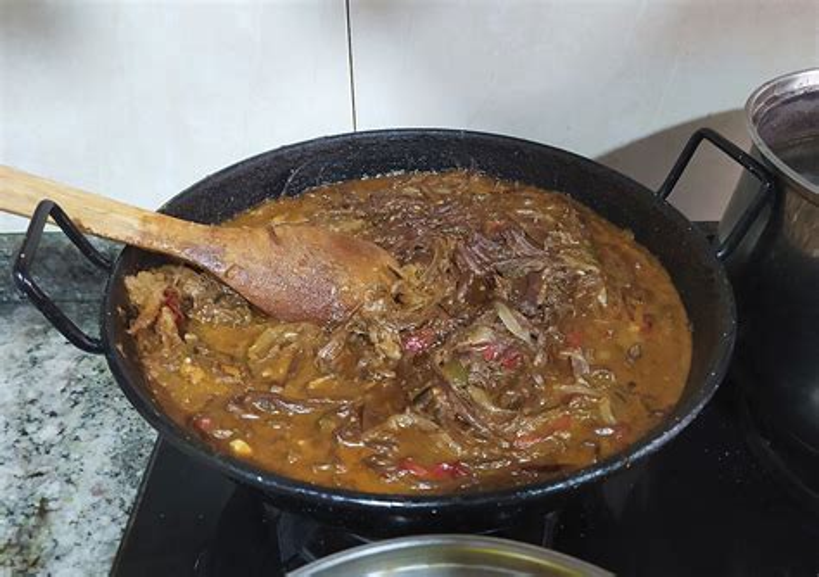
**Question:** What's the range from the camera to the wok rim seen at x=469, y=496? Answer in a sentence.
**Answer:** The depth of the wok rim seen at x=469, y=496 is 630 mm.

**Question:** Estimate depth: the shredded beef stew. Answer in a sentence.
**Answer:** The camera depth at the shredded beef stew is 744 mm.

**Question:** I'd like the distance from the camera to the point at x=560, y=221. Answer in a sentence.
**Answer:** The distance from the camera to the point at x=560, y=221 is 837 mm.

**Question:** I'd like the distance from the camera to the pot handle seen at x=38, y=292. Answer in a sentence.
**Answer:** The pot handle seen at x=38, y=292 appears at a camera distance of 672 mm.

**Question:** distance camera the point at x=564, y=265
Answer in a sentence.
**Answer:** The z-distance from the camera to the point at x=564, y=265 is 796 mm.

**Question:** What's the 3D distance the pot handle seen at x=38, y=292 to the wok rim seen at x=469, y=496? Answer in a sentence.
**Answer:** Measured point to point, the pot handle seen at x=38, y=292 and the wok rim seen at x=469, y=496 are 234 mm apart.

